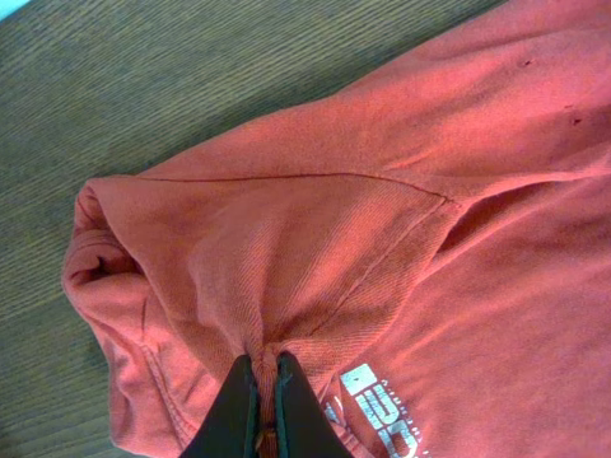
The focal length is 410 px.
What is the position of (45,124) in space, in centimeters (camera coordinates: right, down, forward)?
(-14.0, -5.6, 21.0)

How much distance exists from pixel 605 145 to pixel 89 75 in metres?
0.236

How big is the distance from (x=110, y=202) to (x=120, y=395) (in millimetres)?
91

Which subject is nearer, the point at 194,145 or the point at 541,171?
the point at 541,171

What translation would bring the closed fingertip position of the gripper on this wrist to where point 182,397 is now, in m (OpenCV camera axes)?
(-0.047, 0.043, 0.089)

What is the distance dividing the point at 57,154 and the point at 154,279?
0.101 m

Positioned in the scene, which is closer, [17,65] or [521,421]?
[521,421]

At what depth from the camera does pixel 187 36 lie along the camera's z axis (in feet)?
0.648

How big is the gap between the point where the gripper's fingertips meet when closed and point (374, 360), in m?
0.107

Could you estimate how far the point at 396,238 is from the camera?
0.165m

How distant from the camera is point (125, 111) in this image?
204 millimetres

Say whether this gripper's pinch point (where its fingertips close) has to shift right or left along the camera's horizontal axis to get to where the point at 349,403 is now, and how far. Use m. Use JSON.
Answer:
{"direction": "right", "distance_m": 0.029}

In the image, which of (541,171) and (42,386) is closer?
(541,171)

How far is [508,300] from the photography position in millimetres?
183

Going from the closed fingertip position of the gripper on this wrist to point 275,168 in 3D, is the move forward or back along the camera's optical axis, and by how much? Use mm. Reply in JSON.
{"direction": "forward", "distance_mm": 85}

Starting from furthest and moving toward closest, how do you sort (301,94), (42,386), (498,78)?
(42,386), (301,94), (498,78)

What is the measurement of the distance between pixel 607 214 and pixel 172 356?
194 millimetres

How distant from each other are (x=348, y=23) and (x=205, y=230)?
0.113 m

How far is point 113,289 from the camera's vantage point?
0.176 m

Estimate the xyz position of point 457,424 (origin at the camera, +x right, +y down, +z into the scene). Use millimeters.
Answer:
(68, 88, 190)

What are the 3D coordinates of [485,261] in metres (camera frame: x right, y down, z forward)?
(0.076, 0.014, 0.183)

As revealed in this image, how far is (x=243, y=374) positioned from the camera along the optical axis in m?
0.080

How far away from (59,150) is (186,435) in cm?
15.9

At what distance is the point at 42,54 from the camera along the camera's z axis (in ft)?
0.679

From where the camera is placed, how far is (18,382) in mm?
222

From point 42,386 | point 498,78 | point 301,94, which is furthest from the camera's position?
point 42,386

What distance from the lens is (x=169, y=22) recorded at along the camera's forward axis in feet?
0.650
